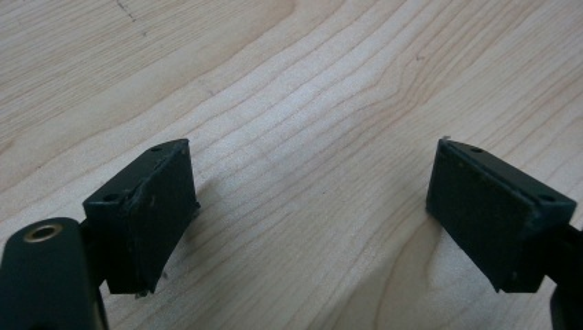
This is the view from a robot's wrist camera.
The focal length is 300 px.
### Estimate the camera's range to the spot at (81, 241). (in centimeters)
approx. 6.1 cm

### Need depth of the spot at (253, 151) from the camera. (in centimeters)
approx. 12.0 cm

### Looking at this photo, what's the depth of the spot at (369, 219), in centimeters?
approx. 11.0 cm

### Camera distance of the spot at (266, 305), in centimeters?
approx. 9.9 cm

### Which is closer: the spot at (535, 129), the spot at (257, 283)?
the spot at (257, 283)

